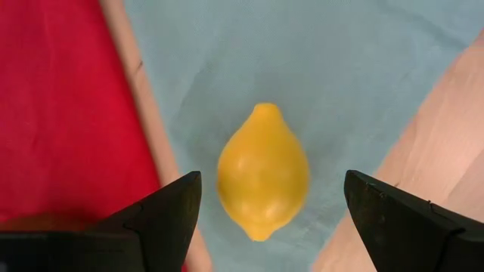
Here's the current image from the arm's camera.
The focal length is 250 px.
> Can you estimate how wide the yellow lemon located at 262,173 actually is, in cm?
Somewhere near 4.5 cm.
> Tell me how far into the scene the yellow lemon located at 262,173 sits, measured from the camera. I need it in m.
Its depth is about 0.102 m.
